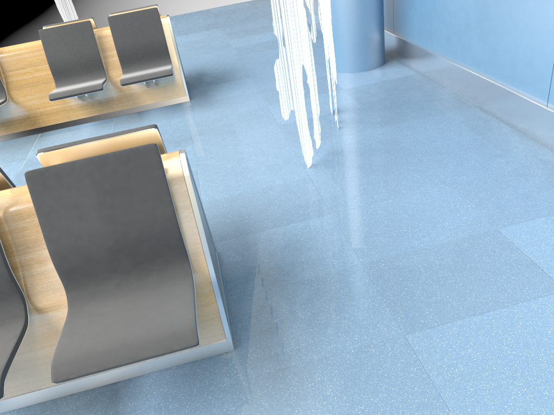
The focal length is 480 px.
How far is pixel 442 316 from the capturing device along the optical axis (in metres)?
2.05

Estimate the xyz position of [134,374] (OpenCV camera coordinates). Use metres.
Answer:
(-0.60, 0.70, 2.01)

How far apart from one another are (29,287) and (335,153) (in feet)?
7.31

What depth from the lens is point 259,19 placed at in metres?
7.93

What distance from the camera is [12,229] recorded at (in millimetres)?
1838

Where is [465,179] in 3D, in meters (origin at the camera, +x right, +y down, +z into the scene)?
(1.15, -0.17, 2.93)

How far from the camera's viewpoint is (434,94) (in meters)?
4.12

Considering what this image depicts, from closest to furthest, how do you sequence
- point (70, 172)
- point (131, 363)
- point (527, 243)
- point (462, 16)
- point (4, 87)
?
1. point (131, 363)
2. point (70, 172)
3. point (527, 243)
4. point (462, 16)
5. point (4, 87)

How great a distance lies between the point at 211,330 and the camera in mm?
2032

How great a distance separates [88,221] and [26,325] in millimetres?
474

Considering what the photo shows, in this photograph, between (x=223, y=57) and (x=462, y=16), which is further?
(x=223, y=57)

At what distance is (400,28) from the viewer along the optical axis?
16.0ft

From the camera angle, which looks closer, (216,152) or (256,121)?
(216,152)

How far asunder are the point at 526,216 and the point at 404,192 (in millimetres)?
677

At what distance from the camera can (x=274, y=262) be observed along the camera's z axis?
8.28ft

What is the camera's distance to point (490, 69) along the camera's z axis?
356 cm

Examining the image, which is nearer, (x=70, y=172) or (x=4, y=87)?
(x=70, y=172)

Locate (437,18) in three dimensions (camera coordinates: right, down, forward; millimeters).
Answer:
(1379, -1620, 4111)

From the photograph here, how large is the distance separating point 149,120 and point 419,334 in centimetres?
349

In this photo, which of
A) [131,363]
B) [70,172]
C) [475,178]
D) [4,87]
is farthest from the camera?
[4,87]

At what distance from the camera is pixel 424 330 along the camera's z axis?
2.00 metres

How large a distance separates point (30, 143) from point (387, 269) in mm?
3774

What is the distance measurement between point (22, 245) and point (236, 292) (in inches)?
38.5
